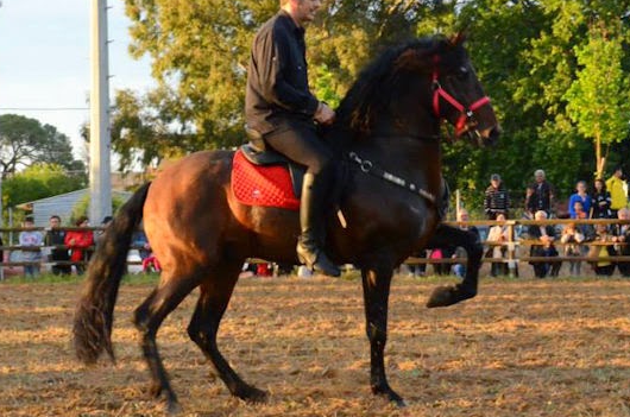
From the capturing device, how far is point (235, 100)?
125 feet

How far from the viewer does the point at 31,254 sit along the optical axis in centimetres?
2243

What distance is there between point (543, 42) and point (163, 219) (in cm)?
3266

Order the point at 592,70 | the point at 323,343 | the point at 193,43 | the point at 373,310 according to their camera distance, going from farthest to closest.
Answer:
the point at 193,43
the point at 592,70
the point at 323,343
the point at 373,310

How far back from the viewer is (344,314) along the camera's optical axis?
1401 cm

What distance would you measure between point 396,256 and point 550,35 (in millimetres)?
33492

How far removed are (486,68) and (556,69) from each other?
2904 millimetres

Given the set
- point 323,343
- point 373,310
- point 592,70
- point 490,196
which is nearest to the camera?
point 373,310

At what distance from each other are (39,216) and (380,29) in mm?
37985

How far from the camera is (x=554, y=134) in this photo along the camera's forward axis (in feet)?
126

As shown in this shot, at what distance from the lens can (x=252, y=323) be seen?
12.9m

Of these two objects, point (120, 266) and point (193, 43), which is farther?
point (193, 43)

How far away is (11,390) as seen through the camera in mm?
8166

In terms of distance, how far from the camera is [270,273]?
2211cm

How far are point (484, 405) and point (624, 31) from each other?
32719mm

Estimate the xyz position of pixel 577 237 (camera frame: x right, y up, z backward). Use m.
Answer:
(4.64, -0.50, -21.19)

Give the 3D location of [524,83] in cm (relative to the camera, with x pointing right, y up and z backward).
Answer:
(697, 415, -3963)

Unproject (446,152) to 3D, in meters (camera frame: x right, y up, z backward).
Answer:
(4.41, 1.88, -39.96)

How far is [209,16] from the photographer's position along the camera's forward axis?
38322 millimetres

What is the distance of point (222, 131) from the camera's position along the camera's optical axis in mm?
39846

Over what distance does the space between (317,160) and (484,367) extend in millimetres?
2564

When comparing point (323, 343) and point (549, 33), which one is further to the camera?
point (549, 33)
